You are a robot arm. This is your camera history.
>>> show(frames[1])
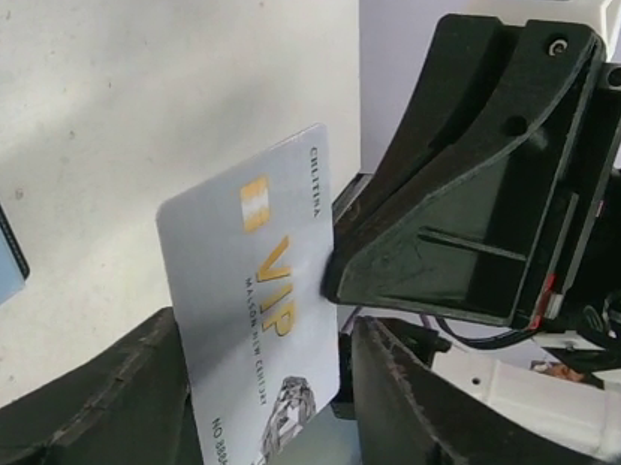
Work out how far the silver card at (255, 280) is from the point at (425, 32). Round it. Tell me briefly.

Somewhere around 60 centimetres.

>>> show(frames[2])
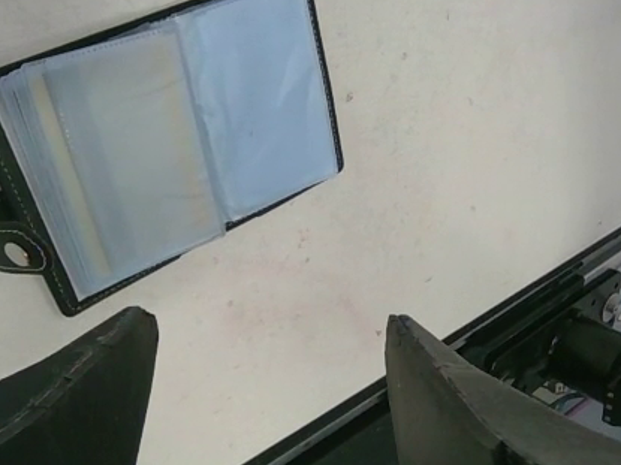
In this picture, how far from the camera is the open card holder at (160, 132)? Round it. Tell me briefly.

Estimated at 26 centimetres.

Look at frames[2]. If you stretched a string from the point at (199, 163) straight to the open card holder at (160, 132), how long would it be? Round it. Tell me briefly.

approx 2 centimetres

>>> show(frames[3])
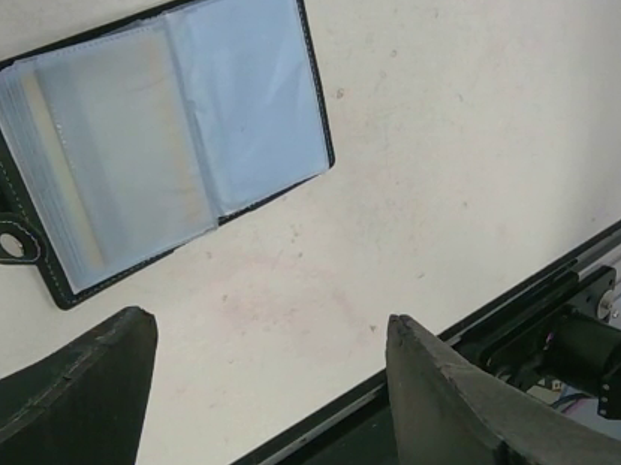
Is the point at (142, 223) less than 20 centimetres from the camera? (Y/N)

N

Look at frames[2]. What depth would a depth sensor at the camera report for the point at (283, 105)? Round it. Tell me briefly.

Looks like 30 centimetres.

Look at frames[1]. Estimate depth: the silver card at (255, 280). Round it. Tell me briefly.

Around 15 centimetres.

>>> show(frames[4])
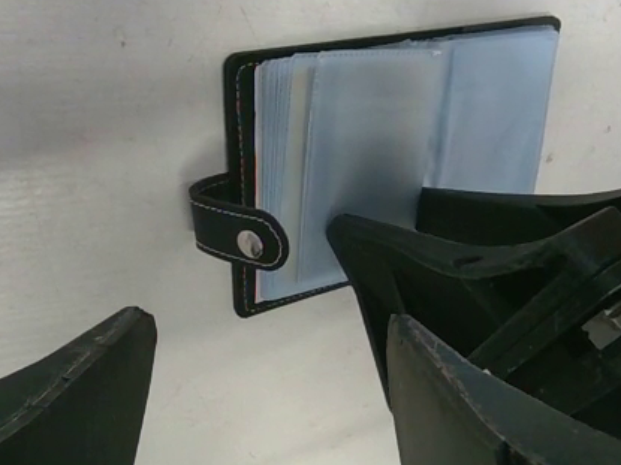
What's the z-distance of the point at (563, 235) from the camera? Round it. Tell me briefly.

Estimated at 16 centimetres.

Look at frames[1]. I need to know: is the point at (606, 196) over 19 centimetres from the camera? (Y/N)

Y

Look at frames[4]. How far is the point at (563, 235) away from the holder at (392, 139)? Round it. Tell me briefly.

Estimated: 11 centimetres.

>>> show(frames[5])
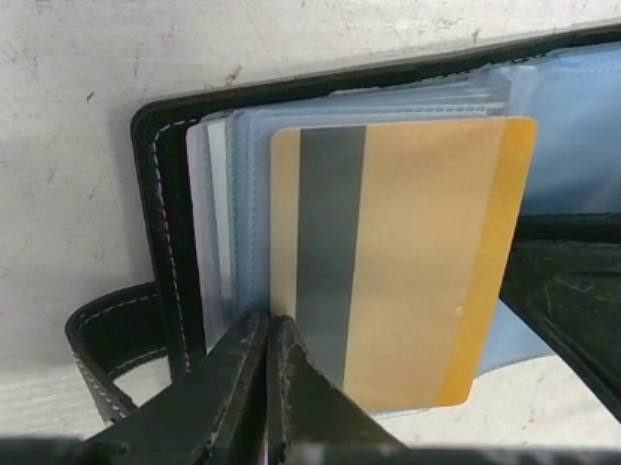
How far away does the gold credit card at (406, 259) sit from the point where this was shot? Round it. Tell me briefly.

Roughly 14 centimetres from the viewpoint.

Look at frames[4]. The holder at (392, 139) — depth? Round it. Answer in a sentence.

It's roughly 25 centimetres from the lens.

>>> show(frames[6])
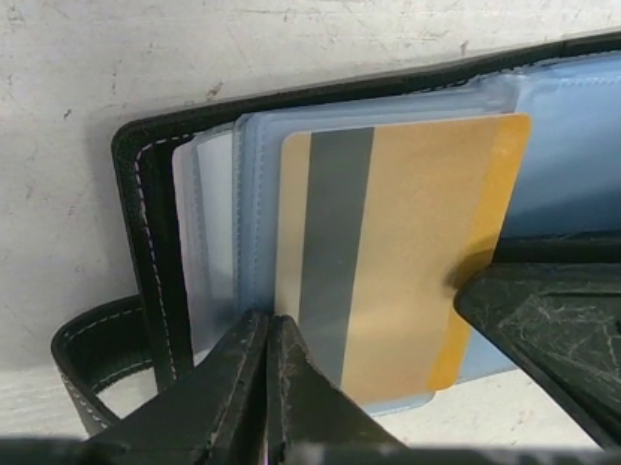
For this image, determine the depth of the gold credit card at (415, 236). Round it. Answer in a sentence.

The depth is 15 centimetres.

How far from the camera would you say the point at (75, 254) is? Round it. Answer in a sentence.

It's 13 centimetres away.

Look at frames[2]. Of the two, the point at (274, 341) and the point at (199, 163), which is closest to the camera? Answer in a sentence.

The point at (199, 163) sits closer.

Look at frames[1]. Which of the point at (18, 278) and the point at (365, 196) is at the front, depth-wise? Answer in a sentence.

That's the point at (365, 196).

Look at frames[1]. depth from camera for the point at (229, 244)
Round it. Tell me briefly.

14 centimetres or so.

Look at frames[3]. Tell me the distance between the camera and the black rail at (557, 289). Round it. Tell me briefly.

57 centimetres from the camera.

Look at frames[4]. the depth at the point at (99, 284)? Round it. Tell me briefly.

22 centimetres.

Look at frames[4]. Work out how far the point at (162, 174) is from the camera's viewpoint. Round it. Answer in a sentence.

Its depth is about 22 centimetres.

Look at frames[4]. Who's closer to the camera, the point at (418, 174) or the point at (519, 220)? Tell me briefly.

The point at (519, 220).

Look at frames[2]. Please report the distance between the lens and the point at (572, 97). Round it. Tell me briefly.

Close to 48 centimetres.

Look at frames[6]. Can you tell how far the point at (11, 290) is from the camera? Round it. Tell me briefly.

Approximately 13 centimetres.

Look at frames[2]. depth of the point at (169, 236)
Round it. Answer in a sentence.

It's 28 centimetres away.

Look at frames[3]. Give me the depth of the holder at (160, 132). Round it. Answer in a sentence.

It's 27 centimetres away.

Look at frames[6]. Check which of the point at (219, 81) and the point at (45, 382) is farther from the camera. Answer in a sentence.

The point at (45, 382) is more distant.

